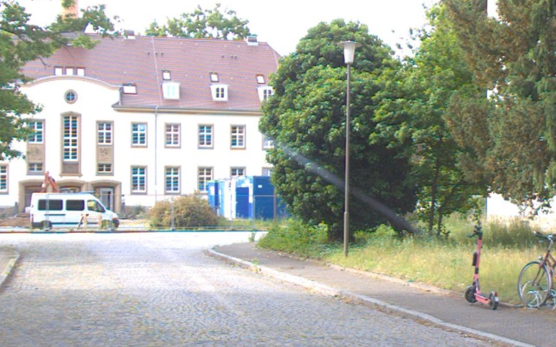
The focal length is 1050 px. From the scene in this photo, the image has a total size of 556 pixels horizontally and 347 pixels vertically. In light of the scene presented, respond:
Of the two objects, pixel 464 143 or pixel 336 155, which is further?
pixel 336 155

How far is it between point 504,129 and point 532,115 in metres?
0.72

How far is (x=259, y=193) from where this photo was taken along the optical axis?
6657 centimetres

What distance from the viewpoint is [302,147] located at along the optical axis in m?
30.0

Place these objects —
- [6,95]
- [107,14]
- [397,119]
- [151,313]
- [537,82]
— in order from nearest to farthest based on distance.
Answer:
[151,313]
[537,82]
[397,119]
[6,95]
[107,14]

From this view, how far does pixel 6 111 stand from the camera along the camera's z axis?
40.2 m

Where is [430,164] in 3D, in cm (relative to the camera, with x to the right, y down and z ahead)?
(426, -24, 2915)

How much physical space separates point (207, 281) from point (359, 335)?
928 centimetres

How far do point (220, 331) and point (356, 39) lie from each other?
19.9 m

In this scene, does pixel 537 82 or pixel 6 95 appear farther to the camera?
pixel 6 95

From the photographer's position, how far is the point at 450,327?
14.1 m

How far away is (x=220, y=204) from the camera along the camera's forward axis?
78.0 meters

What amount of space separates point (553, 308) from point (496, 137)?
313 inches

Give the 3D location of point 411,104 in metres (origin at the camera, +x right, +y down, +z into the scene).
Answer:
(3.59, -1.77, 28.15)

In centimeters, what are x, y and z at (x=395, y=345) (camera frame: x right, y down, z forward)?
(131, 184, 1169)

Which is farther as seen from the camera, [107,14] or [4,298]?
[107,14]

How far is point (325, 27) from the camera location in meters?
32.6

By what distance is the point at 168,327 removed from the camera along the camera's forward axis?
13.6 metres

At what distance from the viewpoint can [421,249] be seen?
24748 mm

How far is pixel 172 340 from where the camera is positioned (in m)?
12.2

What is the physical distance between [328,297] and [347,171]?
8.94m

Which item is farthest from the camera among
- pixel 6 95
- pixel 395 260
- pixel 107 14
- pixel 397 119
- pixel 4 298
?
pixel 107 14

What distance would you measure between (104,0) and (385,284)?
26.9m
